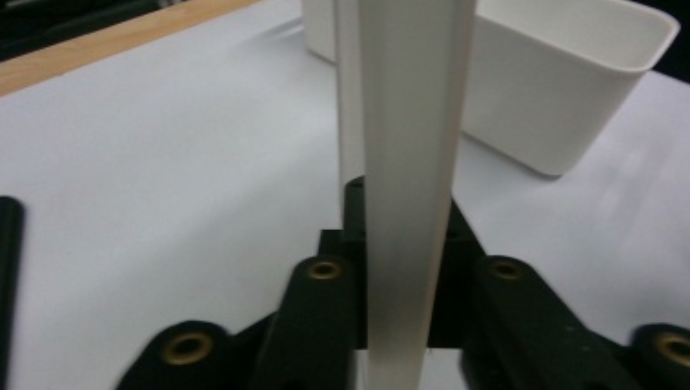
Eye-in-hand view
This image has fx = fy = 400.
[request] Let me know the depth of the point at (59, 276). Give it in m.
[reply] The depth is 0.223 m.
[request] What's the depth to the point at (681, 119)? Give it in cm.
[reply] The camera is 34.4 cm from the point at (681, 119).
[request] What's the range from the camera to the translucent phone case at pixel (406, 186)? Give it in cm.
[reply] That's 5.9 cm.
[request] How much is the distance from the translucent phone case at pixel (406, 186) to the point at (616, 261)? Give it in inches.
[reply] I get 9.8 in.
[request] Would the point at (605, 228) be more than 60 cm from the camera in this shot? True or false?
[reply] false
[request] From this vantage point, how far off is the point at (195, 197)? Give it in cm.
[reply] Estimated at 26.3 cm.
